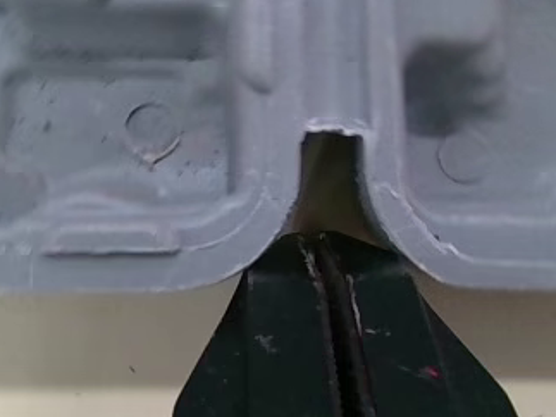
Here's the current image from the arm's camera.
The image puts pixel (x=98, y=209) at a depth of 8.2 centimeters.
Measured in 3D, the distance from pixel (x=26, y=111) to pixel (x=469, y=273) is 6.6 centimeters.
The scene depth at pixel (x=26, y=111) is 9.8 centimeters.
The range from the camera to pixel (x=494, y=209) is 8.6 centimeters.
